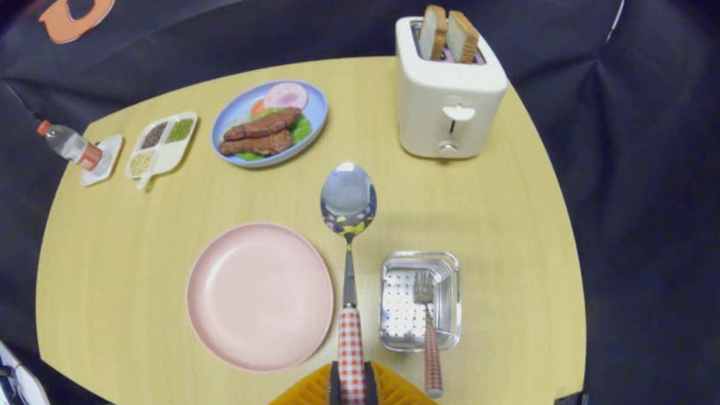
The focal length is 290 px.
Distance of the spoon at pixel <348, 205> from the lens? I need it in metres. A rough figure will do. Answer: 0.17 metres from the camera.
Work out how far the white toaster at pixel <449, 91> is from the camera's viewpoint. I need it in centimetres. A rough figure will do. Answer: 29 centimetres from the camera.
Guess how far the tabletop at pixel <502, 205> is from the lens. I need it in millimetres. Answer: 388 millimetres.
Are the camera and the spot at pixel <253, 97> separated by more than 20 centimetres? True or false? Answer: true
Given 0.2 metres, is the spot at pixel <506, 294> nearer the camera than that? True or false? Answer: false
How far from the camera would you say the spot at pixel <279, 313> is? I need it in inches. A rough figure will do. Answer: Maybe 13 inches.
